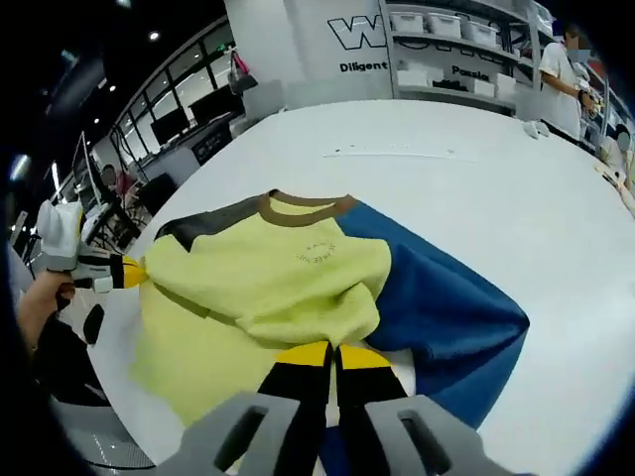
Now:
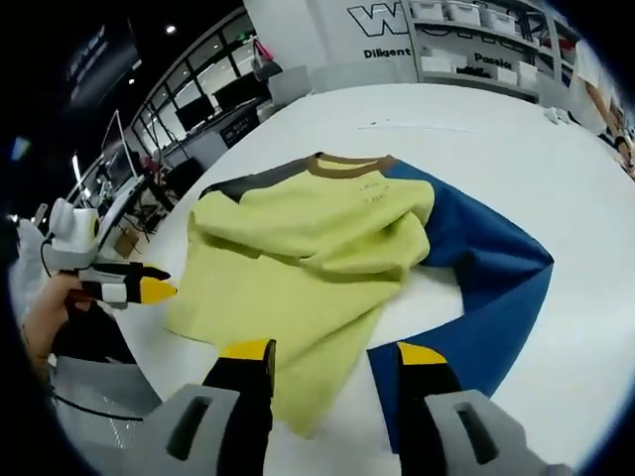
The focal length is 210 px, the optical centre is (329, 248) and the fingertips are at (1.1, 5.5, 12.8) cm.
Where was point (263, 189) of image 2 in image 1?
[212, 236]
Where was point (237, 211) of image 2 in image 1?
[186, 261]
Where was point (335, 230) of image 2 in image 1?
[281, 293]
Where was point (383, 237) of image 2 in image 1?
[329, 306]
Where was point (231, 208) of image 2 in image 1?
[181, 257]
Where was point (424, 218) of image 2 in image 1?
[376, 288]
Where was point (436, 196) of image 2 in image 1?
[393, 259]
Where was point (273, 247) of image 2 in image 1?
[218, 307]
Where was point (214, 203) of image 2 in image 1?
[165, 250]
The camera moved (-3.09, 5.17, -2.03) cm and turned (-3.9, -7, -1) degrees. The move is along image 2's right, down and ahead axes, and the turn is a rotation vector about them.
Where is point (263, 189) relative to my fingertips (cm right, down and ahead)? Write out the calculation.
Match in image 1: (212, 236)
Lens distortion: too large to triangulate
Depth by eye ~ 31.6 cm
Right of the camera ~ -10.7 cm
Down from the camera ~ -9.5 cm
From the fingertips = (right, down, depth) - fingertips = (-10.7, -9.5, 31.6) - (1.1, 5.5, 12.8) = (-11.8, -15.0, 18.8) cm
Would the fingertips close on that exact spot? no
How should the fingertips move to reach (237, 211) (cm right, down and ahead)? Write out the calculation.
Match in image 1: (186, 261)
Lens distortion: too large to triangulate
Depth by eye ~ 27.8 cm
Right of the camera ~ -13.3 cm
Down from the camera ~ -5.4 cm
From the fingertips = (right, down, depth) - fingertips = (-13.3, -5.4, 27.8) - (1.1, 5.5, 12.8) = (-14.4, -10.9, 15.0) cm
Would the fingertips close on that exact spot? no
